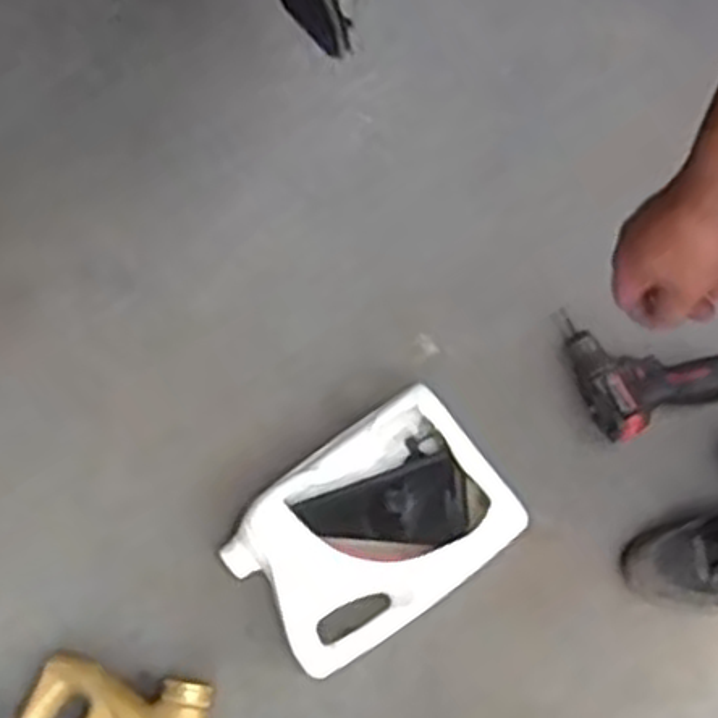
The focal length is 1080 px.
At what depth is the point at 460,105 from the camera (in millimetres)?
1444

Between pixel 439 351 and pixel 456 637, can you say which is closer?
pixel 456 637

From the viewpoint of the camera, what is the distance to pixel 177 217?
4.622 ft

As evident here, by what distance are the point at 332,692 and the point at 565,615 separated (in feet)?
0.927

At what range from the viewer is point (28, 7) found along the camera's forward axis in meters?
1.515

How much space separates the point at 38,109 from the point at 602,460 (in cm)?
88.4

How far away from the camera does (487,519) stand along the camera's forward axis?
3.906 ft

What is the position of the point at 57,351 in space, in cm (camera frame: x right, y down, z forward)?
(-35.3, -0.6, 132.7)

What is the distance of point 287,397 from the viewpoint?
4.330 feet

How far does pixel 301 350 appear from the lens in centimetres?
133.9

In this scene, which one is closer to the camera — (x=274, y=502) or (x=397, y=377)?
(x=274, y=502)

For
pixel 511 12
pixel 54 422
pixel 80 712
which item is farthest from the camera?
pixel 511 12

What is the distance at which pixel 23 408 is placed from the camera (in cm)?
129.3

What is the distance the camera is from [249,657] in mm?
1212

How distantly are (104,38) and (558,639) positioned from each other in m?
0.984

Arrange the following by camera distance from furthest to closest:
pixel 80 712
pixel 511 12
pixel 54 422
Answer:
1. pixel 511 12
2. pixel 54 422
3. pixel 80 712

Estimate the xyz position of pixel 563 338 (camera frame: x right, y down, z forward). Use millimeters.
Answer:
(252, -25, 1320)

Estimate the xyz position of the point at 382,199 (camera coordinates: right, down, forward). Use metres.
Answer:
(0.032, -0.202, 1.411)

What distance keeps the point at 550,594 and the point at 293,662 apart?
12.00 inches

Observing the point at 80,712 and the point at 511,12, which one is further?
the point at 511,12

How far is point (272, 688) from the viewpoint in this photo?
3.858 feet

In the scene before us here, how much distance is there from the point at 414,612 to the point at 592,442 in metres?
0.310

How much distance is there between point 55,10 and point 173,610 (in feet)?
2.658
